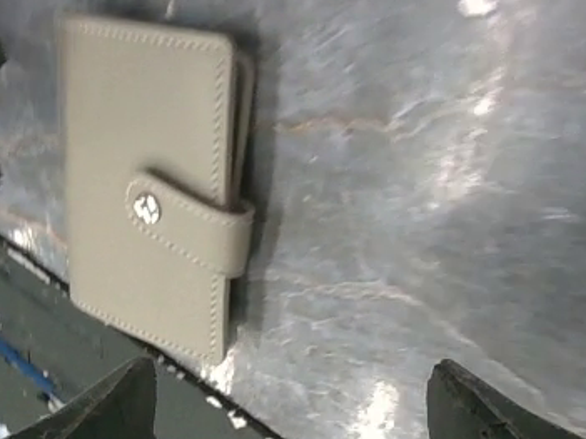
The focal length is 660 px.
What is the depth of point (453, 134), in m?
0.16
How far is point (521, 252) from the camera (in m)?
0.16
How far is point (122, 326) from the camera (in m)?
0.24
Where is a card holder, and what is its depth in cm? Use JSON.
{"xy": [157, 97], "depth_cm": 19.0}
